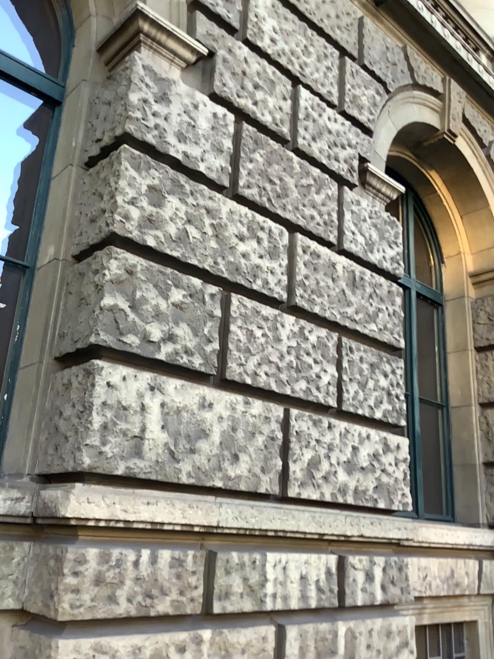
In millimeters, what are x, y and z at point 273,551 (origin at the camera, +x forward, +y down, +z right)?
(2910, 1060, 128)

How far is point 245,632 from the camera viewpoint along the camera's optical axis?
8.79 ft

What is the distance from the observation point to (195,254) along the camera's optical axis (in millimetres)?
2948

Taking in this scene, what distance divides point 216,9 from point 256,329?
1.85 meters

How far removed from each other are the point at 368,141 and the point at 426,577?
3.00 m

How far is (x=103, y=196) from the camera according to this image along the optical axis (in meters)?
2.77

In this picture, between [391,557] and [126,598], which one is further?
[391,557]

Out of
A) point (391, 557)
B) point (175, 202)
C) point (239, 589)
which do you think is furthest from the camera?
point (391, 557)

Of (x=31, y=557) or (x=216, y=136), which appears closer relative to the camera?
(x=31, y=557)

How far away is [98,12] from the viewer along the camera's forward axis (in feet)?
11.0

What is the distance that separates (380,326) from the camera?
3896 millimetres

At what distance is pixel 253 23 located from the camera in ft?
11.9

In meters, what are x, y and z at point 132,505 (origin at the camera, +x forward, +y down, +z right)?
(2.43, 0.70, -0.46)

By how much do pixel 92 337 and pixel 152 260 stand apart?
45 cm

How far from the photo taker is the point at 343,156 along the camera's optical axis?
13.2ft

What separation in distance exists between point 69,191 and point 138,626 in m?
2.00

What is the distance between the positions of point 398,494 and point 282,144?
86.3 inches

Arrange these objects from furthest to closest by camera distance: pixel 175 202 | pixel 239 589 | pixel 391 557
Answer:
pixel 391 557, pixel 175 202, pixel 239 589

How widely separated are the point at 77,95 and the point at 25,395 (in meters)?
1.59

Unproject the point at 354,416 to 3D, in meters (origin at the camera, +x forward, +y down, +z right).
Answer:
(3.54, 0.50, 0.62)

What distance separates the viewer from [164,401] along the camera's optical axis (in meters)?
2.62

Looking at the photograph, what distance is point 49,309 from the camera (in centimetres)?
279

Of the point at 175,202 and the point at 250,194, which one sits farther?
the point at 250,194
